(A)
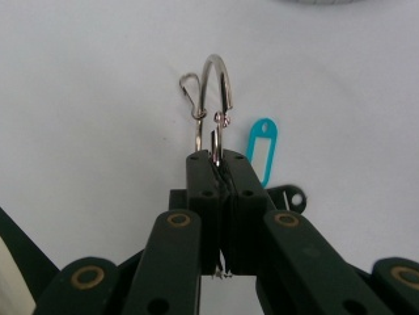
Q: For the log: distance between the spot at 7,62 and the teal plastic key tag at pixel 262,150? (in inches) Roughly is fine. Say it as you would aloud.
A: Eight inches.
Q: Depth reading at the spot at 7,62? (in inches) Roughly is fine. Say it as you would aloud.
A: Eight inches.
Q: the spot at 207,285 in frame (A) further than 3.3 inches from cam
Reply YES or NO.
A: YES.
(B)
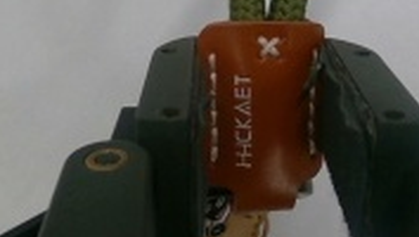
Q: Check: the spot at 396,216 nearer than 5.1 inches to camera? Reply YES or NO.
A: YES.
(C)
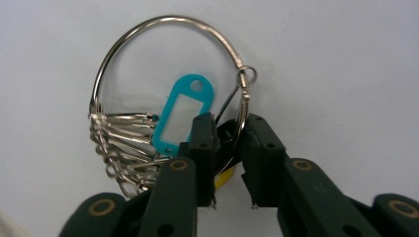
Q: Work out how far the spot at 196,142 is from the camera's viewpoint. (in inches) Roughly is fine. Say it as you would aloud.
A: Three inches.
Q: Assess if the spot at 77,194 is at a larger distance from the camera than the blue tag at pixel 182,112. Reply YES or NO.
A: YES.
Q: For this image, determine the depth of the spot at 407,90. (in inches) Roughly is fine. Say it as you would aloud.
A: Four inches.
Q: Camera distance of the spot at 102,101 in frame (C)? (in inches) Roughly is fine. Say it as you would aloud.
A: Five inches.
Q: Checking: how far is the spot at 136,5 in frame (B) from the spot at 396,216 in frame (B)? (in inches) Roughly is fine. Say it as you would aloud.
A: Four inches.
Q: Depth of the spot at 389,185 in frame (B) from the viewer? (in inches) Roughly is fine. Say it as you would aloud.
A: Three inches.
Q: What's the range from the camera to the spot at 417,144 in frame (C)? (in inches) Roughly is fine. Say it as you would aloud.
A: Four inches.
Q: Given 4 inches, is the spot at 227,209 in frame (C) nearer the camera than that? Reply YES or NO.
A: NO.
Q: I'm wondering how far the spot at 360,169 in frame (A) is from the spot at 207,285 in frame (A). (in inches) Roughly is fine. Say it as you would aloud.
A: Five inches.
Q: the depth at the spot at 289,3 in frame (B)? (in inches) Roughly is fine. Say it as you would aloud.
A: Four inches.
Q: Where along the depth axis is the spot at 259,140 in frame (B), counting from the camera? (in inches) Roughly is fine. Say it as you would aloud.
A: Four inches.
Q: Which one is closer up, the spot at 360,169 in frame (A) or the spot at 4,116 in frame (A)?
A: The spot at 360,169 in frame (A).
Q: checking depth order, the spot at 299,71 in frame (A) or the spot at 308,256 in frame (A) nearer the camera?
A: The spot at 308,256 in frame (A).
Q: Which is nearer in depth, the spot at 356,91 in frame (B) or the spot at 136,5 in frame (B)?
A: The spot at 356,91 in frame (B).
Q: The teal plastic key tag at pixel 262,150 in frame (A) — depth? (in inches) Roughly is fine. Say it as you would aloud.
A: Eight inches.
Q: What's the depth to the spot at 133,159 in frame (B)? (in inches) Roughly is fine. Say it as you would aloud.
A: Three inches.
